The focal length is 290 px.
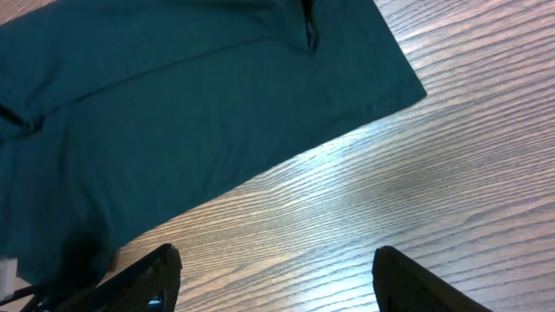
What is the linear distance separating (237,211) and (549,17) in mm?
318

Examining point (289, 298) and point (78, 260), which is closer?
point (289, 298)

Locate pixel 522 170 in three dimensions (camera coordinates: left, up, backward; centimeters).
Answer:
(-20.2, -1.2, -24.0)

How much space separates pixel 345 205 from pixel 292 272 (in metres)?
0.093

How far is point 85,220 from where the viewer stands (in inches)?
15.17

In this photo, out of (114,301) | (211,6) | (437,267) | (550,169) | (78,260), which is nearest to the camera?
(114,301)

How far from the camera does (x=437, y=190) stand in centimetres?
26.1

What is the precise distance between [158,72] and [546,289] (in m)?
0.422

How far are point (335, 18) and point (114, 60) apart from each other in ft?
0.848

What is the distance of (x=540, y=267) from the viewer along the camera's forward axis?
244 mm

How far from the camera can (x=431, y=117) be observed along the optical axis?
0.256 meters

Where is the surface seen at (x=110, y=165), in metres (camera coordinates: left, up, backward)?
(0.209, -0.011, -0.364)

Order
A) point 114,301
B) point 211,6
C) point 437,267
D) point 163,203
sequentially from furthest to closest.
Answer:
point 163,203, point 211,6, point 437,267, point 114,301

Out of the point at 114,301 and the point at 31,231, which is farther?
the point at 31,231

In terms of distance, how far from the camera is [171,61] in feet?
1.060

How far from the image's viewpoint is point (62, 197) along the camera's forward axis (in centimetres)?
39.2

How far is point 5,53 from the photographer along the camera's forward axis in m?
0.366

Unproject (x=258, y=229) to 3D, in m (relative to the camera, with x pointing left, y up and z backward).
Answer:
(0.021, -0.079, -0.316)

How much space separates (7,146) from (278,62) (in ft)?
1.341

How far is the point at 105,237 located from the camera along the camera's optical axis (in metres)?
0.379

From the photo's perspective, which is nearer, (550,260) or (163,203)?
(550,260)

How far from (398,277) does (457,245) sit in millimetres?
230

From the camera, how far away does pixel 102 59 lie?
0.347 meters
